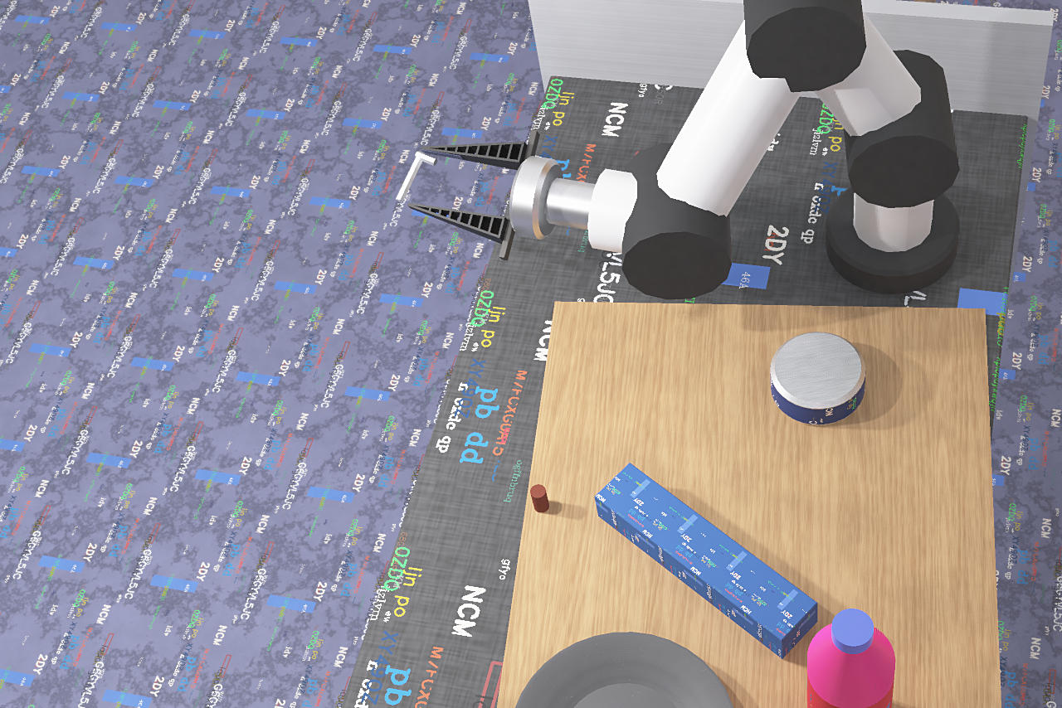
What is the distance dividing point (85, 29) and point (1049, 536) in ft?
5.959

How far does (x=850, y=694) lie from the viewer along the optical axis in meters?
1.231

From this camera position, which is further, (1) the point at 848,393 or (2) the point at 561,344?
(2) the point at 561,344

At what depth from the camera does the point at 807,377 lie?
1.508 meters

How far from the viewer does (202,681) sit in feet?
7.013

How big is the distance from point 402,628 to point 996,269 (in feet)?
2.146

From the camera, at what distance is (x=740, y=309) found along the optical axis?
1.606 metres

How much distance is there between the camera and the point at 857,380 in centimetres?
149.9

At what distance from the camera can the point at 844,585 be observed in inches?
55.97

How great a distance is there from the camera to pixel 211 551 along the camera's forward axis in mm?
2249

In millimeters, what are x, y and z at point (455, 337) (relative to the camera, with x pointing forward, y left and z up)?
(2407, 109, 24)

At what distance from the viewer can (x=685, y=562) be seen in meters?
1.414

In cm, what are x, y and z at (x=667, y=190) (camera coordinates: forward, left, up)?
(145.2, -11.8, 14.2)

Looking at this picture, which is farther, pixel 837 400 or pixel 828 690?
pixel 837 400

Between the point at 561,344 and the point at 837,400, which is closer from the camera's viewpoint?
the point at 837,400

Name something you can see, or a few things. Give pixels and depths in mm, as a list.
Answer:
- hex key [413, 171]: 1572 mm
- can [817, 378]: 1506 mm

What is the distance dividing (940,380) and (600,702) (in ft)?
1.428

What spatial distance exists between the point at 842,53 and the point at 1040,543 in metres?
0.961
